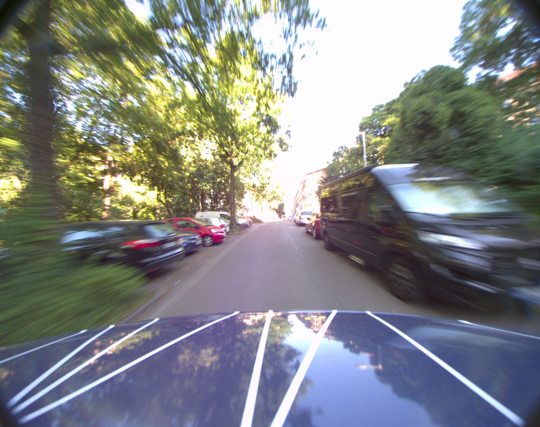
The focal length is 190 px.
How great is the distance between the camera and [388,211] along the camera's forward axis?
3.59 m

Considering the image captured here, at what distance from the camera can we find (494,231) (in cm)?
276

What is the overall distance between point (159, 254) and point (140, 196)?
43.4m

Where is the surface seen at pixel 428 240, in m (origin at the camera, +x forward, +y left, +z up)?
(2.70, -2.23, -0.35)

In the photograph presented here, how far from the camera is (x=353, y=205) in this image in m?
4.97

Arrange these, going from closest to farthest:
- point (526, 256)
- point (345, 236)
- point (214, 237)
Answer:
1. point (526, 256)
2. point (345, 236)
3. point (214, 237)

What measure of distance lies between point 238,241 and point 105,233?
24.8 feet

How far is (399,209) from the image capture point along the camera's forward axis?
10.4 feet

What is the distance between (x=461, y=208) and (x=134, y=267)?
21.2 ft

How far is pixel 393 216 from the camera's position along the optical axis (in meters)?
3.26

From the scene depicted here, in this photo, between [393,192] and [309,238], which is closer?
[393,192]

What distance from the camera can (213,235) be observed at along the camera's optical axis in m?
9.26

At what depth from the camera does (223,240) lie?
385 inches

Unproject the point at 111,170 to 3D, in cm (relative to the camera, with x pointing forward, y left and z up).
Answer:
(1327, 1115, 315)

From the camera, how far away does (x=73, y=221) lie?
11.7 m

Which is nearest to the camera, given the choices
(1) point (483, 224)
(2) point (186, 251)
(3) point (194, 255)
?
(1) point (483, 224)

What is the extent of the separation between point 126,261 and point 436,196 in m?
6.31

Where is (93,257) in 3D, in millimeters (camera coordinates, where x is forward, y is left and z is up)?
(3948, 3690, -869)

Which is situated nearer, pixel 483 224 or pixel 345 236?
pixel 483 224

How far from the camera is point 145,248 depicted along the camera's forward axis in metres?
4.14

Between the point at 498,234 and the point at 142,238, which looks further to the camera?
the point at 142,238

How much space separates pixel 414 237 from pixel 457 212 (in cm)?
138

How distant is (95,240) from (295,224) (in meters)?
18.5
